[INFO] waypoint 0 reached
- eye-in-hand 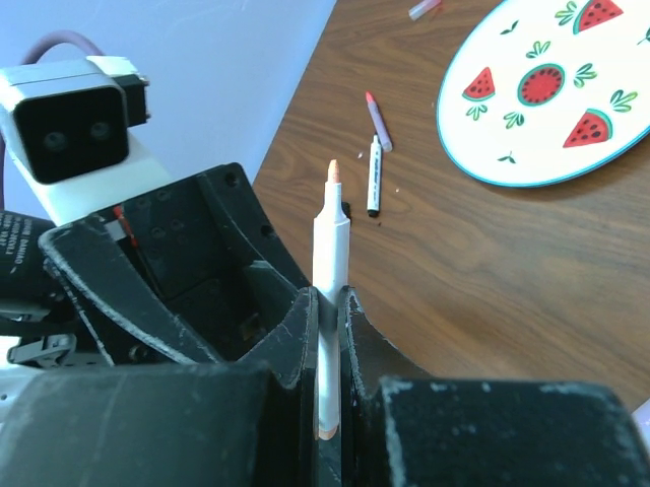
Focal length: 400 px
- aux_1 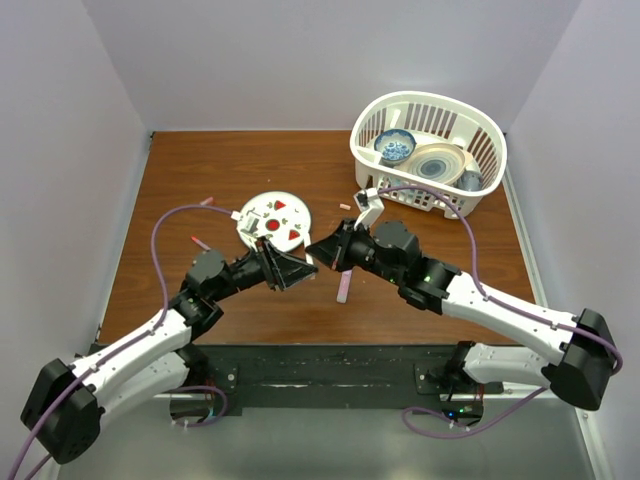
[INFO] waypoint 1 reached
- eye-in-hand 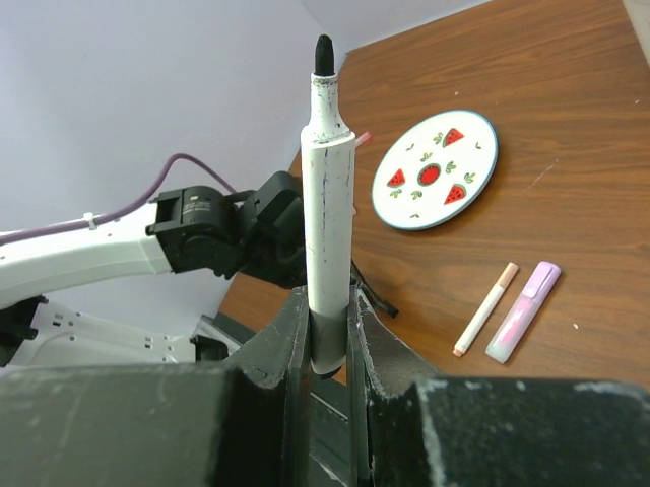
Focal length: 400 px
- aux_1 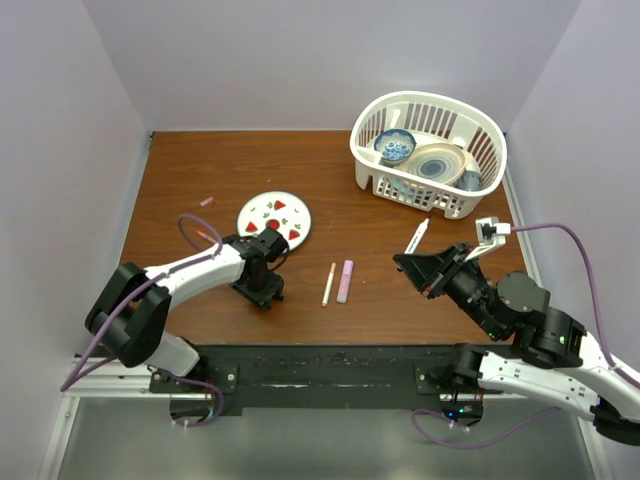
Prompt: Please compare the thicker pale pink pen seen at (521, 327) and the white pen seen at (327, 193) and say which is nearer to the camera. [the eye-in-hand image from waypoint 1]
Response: The white pen

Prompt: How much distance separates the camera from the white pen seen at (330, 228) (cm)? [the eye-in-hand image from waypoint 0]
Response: Approx. 13.5cm

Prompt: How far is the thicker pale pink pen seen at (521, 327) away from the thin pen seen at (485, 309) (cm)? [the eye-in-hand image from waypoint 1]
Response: Approx. 4.5cm

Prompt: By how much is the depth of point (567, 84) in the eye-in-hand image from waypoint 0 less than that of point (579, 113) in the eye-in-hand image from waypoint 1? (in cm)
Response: 14.9cm

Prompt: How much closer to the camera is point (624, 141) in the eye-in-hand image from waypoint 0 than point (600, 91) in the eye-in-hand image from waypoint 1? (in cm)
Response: 18.8cm

